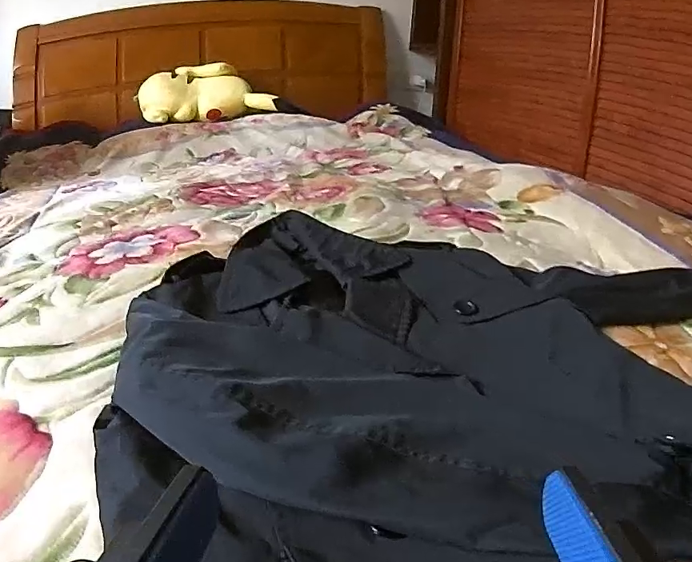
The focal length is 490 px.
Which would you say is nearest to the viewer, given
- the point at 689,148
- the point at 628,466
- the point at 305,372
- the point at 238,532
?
the point at 238,532

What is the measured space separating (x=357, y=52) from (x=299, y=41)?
0.23 m

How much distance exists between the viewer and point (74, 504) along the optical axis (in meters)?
0.24

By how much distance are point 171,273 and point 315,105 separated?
1429 millimetres

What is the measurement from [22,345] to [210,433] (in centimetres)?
27.4

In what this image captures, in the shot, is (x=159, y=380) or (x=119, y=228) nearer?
(x=159, y=380)

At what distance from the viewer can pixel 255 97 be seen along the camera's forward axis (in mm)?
1490

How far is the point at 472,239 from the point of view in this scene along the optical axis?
26.51 inches

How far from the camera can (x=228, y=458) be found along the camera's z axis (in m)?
0.26

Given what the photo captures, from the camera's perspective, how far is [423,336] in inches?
16.90

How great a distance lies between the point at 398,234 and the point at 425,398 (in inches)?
14.44

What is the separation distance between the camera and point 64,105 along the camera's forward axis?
1426 millimetres

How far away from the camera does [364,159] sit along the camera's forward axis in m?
1.19

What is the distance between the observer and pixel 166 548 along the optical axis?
76mm

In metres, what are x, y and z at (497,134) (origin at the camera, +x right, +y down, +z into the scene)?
(0.447, -0.454, 1.411)

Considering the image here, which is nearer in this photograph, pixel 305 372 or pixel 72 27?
pixel 305 372

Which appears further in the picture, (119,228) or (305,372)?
(119,228)

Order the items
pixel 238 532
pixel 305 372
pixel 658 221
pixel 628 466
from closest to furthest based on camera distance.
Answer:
pixel 238 532 → pixel 628 466 → pixel 305 372 → pixel 658 221

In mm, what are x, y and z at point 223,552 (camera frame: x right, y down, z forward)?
(-62, 130, 209)

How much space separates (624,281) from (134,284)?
0.55 meters

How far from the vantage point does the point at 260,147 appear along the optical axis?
1.32m

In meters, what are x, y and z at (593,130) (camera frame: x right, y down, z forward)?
(0.583, -0.382, 1.053)

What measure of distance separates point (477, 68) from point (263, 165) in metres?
0.79
